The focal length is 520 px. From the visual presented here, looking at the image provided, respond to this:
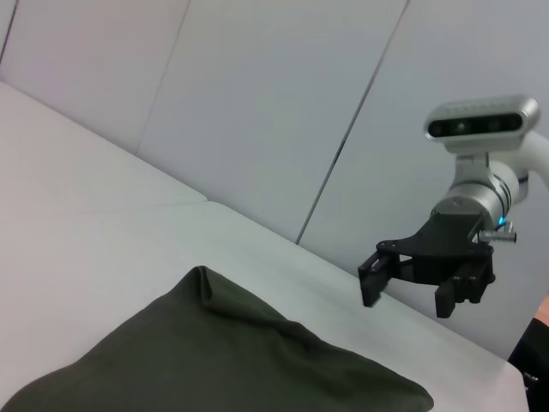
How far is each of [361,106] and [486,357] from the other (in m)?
0.427

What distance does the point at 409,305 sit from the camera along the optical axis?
85.6 centimetres

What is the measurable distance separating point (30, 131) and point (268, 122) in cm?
39.8

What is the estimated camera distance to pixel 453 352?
0.731 metres

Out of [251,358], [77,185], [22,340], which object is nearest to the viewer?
[22,340]

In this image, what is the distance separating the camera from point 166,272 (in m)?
0.591

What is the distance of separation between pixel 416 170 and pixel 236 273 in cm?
34.9

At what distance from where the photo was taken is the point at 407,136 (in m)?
0.829

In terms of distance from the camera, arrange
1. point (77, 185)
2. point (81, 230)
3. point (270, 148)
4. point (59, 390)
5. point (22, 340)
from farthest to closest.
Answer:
point (270, 148), point (77, 185), point (81, 230), point (22, 340), point (59, 390)

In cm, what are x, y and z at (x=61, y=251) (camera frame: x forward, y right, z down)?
(53.4, -21.0, 4.3)

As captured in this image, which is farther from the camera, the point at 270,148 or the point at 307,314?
the point at 270,148

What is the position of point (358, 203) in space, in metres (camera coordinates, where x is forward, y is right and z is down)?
(0.872, 0.149, -0.009)

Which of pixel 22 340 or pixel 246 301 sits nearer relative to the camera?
pixel 22 340

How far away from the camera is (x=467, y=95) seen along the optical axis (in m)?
0.792

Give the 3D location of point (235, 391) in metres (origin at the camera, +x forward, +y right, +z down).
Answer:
(0.427, -0.027, 0.149)

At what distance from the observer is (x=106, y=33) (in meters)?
1.013

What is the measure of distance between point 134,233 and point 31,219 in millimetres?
123

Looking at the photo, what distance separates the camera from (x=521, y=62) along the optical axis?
76.0 cm

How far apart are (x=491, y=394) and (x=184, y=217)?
0.480 m

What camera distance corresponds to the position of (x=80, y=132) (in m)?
1.015

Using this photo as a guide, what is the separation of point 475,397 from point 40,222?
53.4 centimetres

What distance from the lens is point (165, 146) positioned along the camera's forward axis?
0.998 m

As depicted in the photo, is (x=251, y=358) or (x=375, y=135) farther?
(x=375, y=135)
